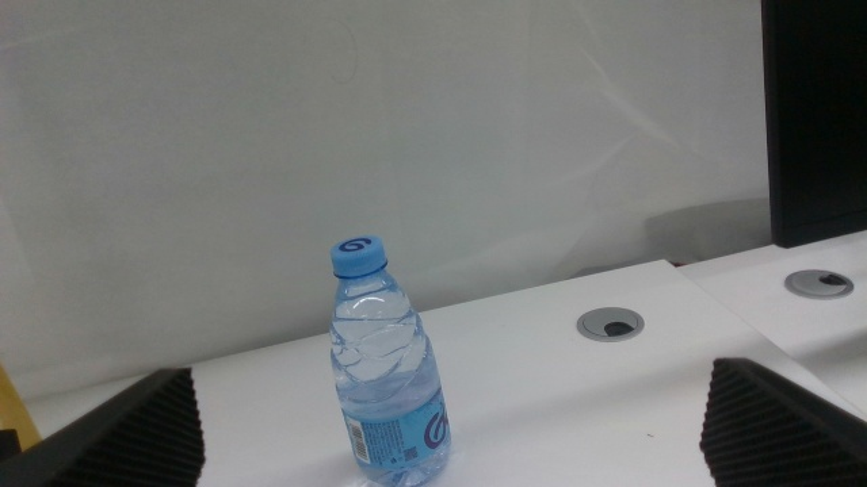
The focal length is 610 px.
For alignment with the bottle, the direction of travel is left.
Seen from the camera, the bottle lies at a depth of 37 cm.
